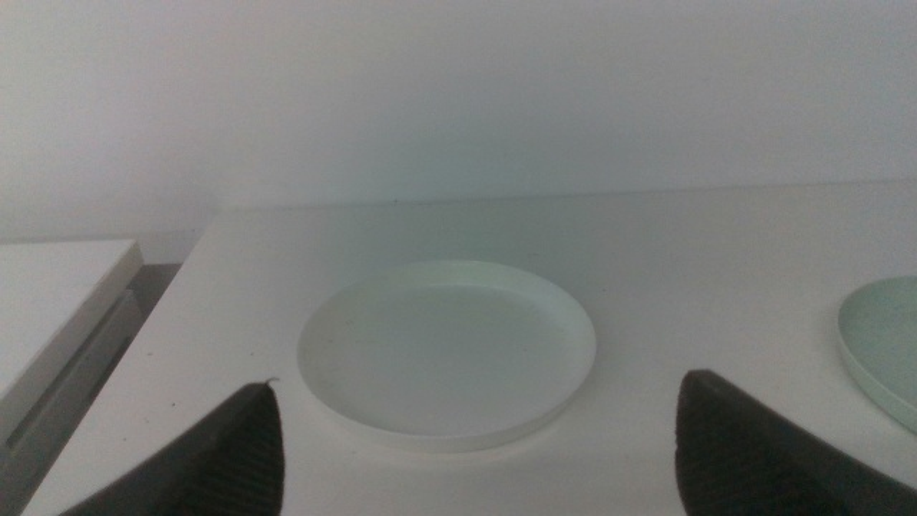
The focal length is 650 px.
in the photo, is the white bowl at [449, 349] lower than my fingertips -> no
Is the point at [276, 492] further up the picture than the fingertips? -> no
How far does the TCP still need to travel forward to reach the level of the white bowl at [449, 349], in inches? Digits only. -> 11.0
